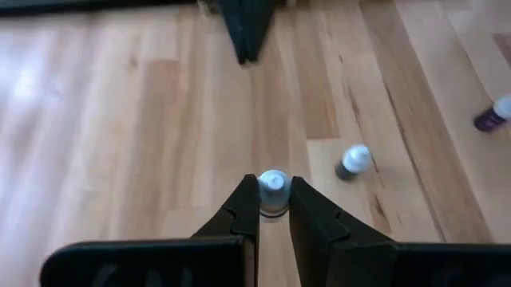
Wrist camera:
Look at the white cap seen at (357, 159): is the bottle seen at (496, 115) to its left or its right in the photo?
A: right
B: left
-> A
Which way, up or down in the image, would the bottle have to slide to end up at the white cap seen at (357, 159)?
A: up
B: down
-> B
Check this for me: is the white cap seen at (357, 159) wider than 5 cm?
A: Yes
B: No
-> B
